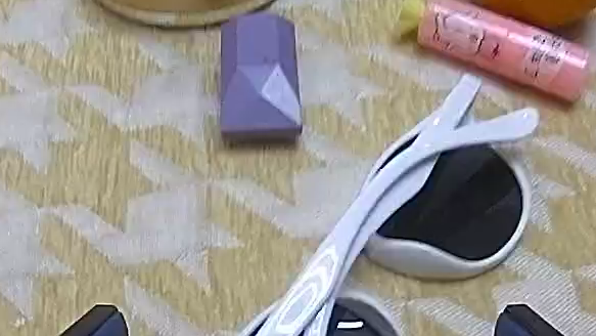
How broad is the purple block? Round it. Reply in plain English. 2 centimetres wide.
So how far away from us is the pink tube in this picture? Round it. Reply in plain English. Roughly 22 centimetres.
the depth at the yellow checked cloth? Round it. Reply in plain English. That's 20 centimetres.
